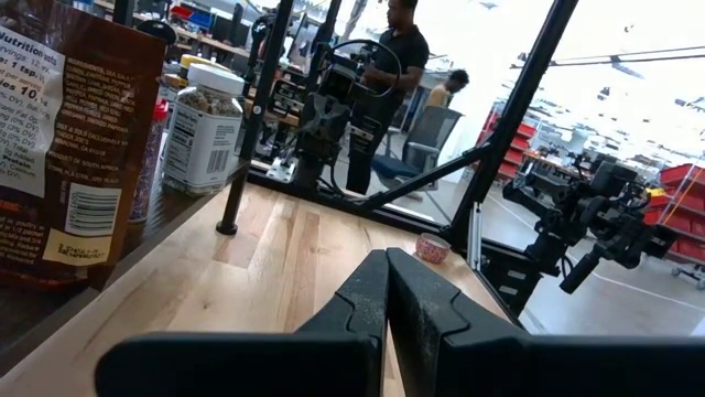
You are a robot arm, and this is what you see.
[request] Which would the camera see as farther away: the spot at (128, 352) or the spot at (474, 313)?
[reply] The spot at (474, 313)
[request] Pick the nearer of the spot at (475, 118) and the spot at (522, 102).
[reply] The spot at (522, 102)
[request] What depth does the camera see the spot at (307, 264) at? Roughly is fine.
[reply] Around 19 inches
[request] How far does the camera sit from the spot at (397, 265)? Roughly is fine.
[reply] Around 4 inches
